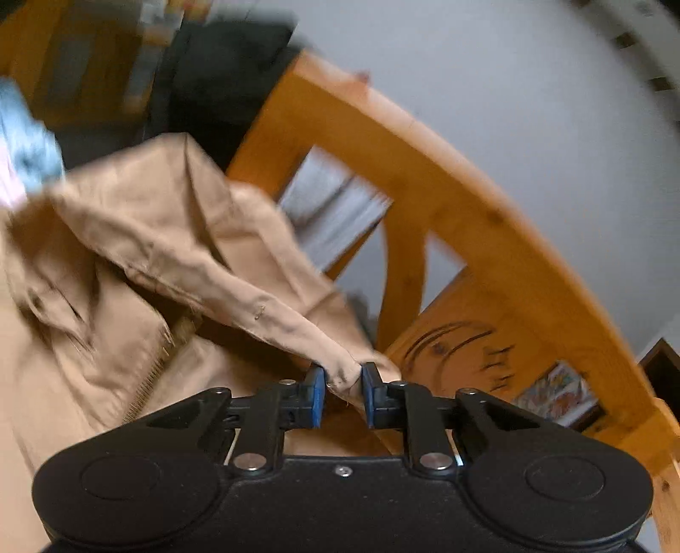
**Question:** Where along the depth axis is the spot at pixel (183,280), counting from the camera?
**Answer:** approx. 128 millimeters

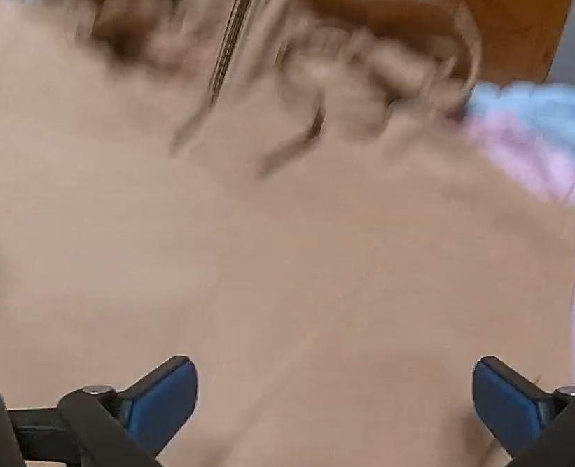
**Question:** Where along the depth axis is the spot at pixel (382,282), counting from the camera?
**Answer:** approx. 256 millimeters

